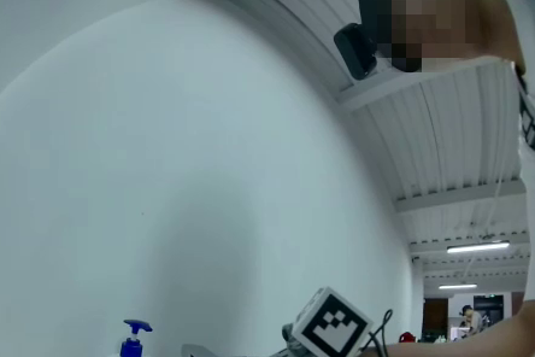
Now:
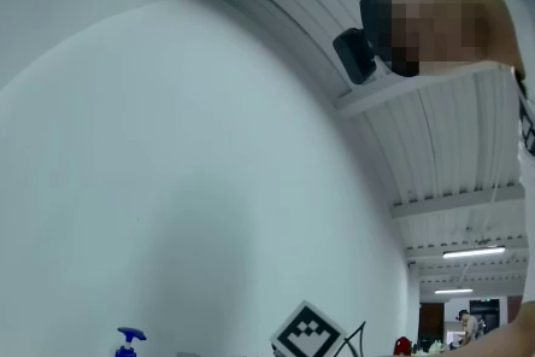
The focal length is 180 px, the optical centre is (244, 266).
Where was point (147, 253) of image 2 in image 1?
[153, 247]
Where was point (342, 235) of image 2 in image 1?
[346, 230]
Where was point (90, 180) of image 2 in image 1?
[95, 175]
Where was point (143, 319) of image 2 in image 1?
[149, 312]
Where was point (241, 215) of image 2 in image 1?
[245, 209]
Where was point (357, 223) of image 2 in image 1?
[361, 218]
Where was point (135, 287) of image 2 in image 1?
[141, 280]
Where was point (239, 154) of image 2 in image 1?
[242, 149]
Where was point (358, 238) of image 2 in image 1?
[362, 232]
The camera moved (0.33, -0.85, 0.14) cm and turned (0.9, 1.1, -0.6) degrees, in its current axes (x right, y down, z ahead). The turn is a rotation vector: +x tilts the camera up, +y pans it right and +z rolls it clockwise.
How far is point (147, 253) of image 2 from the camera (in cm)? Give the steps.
Same point in image 1: (153, 247)
Lens distortion: too large to triangulate
Estimated depth ≈ 30.3 cm
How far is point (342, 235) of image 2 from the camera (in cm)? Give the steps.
Same point in image 1: (346, 230)
Lens distortion: too large to triangulate
Estimated depth ≈ 81.8 cm
